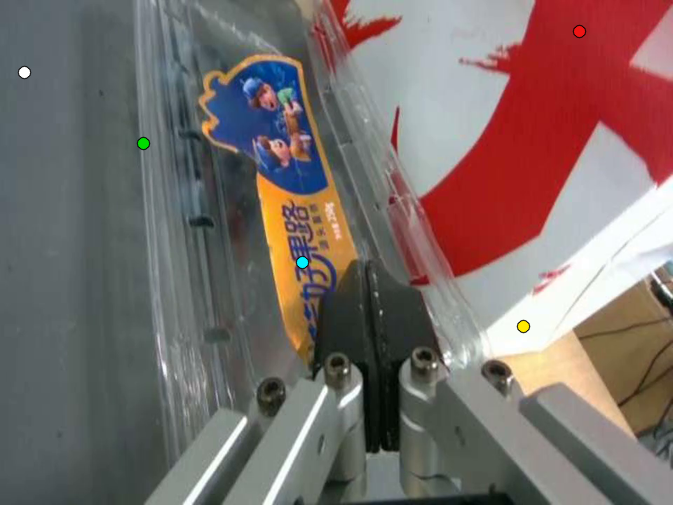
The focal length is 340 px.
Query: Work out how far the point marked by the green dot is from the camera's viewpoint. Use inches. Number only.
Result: 6.3
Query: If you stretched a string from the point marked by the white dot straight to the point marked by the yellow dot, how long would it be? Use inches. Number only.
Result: 10.9
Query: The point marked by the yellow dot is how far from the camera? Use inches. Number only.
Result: 8.7
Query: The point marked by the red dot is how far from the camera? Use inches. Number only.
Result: 6.2
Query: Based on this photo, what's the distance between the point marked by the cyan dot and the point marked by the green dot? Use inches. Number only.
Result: 3.5
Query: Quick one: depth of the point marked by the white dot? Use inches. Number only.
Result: 5.5
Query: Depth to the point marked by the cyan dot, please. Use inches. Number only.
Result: 5.9
